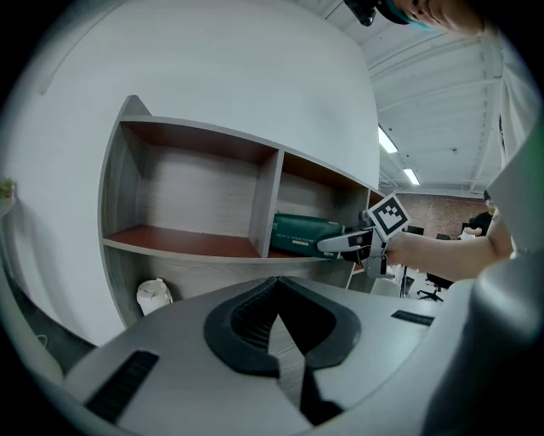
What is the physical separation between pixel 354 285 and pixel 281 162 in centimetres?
69.1

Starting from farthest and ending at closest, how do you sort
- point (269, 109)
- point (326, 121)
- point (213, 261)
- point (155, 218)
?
point (326, 121), point (269, 109), point (155, 218), point (213, 261)

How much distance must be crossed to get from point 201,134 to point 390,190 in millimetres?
5649

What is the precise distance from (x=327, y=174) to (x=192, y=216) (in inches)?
14.14

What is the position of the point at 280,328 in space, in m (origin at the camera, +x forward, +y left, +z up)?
(0.390, -0.030, -0.421)

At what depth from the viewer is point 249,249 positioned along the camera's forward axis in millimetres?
267

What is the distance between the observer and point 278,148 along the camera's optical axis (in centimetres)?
21.7

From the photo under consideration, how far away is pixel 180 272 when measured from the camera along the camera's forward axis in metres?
0.287

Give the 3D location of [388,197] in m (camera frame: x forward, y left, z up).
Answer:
(0.188, -0.215, 0.033)

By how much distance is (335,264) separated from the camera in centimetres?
41.9

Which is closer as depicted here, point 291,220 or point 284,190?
point 291,220

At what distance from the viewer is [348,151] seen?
45.6 centimetres

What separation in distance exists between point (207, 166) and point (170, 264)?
10.77 inches

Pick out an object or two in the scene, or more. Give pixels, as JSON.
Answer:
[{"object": "small white jar", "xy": [155, 295]}]

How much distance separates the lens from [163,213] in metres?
0.260

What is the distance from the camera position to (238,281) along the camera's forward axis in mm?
352

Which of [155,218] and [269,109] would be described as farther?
[269,109]

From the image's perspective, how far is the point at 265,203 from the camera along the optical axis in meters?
0.252
